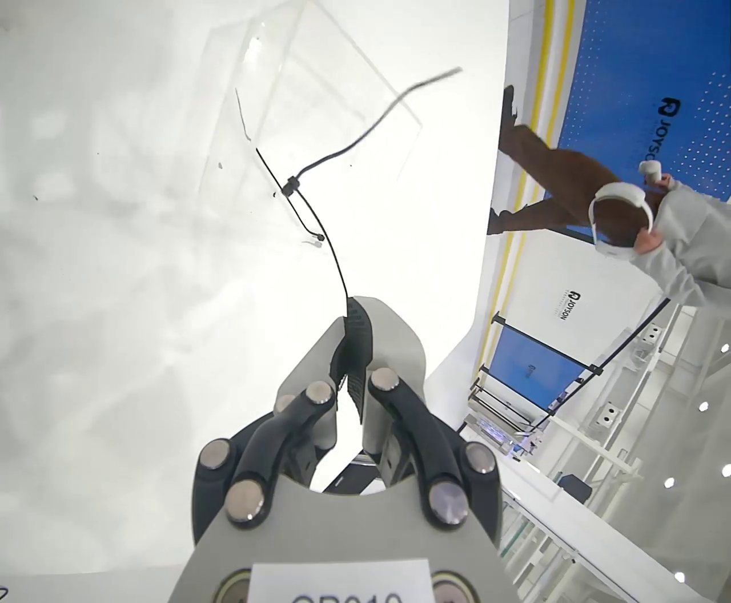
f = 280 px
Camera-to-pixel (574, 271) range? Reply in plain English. It's 90.0 in away.
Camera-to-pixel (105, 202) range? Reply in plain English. It's 4.9 in away.
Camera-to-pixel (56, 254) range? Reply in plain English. It's 4.7 in away.
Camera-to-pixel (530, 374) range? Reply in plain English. It's 136.1 in away.
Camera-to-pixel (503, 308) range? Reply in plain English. It's 122.6 in away.
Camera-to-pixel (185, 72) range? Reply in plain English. It's 4.7 in away.
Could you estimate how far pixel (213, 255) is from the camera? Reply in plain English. The camera is 6.7 in from pixel (213, 255).
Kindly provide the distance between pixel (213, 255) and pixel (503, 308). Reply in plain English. Best guess: 135.3 in.
